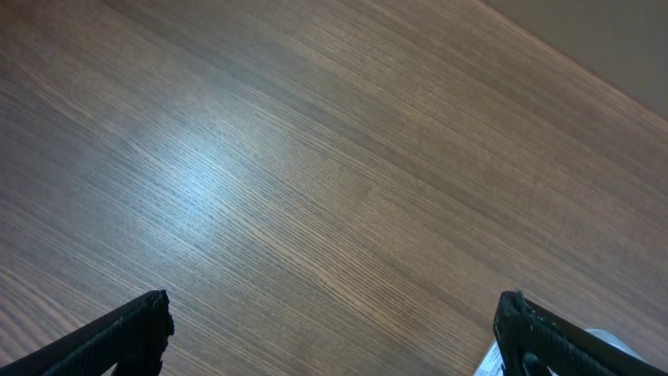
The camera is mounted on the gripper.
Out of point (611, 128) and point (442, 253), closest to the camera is point (442, 253).
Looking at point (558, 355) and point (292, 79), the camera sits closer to point (558, 355).
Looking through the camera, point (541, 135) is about 36.6 cm away.
